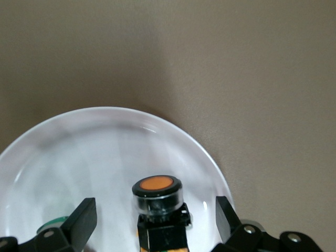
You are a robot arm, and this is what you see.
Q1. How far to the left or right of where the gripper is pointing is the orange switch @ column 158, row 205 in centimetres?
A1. 0.4 centimeters right

